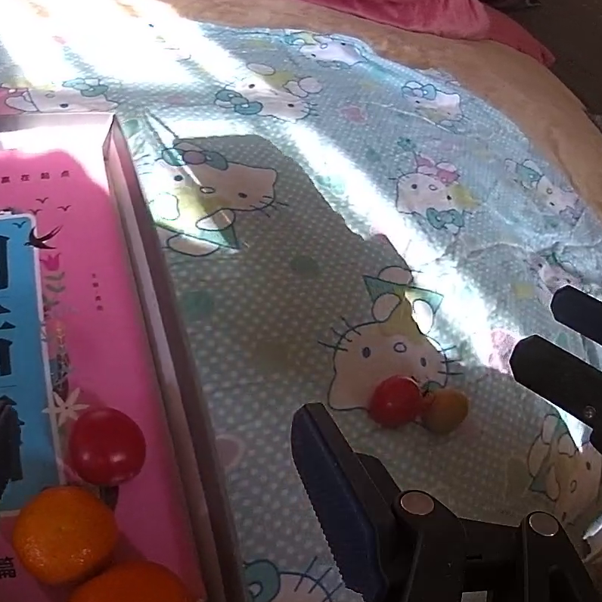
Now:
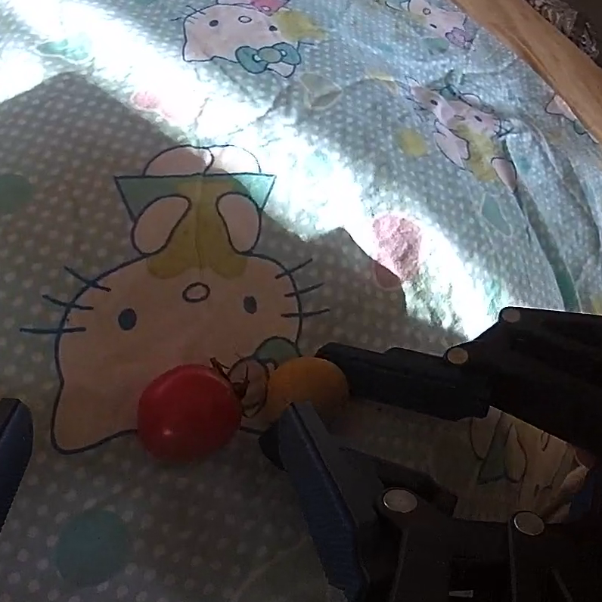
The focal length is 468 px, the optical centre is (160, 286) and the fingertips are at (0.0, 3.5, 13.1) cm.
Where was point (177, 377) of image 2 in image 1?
[396, 379]
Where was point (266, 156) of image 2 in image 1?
[440, 282]
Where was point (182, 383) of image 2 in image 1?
[398, 383]
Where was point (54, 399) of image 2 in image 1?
[331, 381]
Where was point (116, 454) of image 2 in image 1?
[356, 417]
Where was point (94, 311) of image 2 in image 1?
[352, 343]
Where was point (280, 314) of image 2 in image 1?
[437, 370]
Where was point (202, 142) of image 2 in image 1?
[407, 266]
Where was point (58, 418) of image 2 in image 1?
[332, 391]
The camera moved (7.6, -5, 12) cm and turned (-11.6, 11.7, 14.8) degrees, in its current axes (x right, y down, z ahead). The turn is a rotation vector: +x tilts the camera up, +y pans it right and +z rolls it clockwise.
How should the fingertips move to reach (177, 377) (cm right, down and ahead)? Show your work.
Same point in image 1: (396, 379)
Lens distortion: large, but it has little effect on this depth
With the camera's turn undone = (396, 379) rotated by (11.6, -11.7, -14.8) degrees = (288, 234)
Disparity in y = 234 - 377 = -143 px
Pixels from centre = 234 - 286 = -52 px
Depth = (focal length * move down - pixels from centre * move ahead) / disparity = (468 * (-5) - (-52) * 12) / (-143) = (-2340 - (-624)) / (-143) = -1716 / (-143) = 12.0 cm
Right of the camera = (x - centre x) * depth / focal length = (177 - 160) * 12.0 / 468 = 0.4 cm
Down from the camera = (y - centre y) * depth / focal length = (377 - 286) * 12.0 / 468 = 2.3 cm
Offset = (right, down, depth) - fingertips = (0.4, 2.3, 12.0) - (0.0, 3.5, 13.1) = (0.4, -1.2, -1.1) cm
Between the fingers? maybe
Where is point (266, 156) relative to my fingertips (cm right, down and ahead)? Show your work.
Same point in image 1: (440, 282)
Lens distortion: too large to triangulate
Depth: about 18.9 cm
Right of the camera: about 4.5 cm
Down from the camera: about -5.5 cm
Offset = (right, down, depth) - fingertips = (4.5, -5.5, 18.9) - (0.0, 3.5, 13.1) = (4.5, -9.0, 5.8) cm
Between the fingers? no
